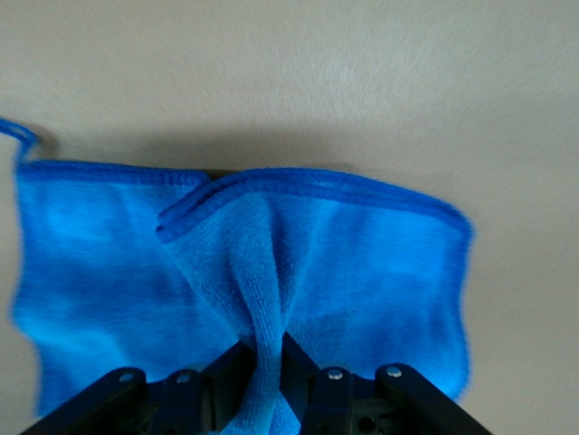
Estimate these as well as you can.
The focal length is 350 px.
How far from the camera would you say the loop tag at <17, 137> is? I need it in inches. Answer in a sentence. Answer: Relative to the camera, the loop tag at <17, 137> sits at a depth of 6.2 in.
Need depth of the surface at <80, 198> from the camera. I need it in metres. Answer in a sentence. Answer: The distance from the camera to the surface at <80, 198> is 0.155 m.
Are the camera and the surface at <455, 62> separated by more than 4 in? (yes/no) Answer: Yes.
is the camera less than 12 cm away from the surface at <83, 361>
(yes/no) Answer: No.
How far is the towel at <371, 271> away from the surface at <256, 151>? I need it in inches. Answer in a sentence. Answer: A string stretched from the towel at <371, 271> to the surface at <256, 151> would measure 3.1 in.
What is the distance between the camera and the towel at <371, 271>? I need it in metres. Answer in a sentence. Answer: The depth of the towel at <371, 271> is 0.169 m.
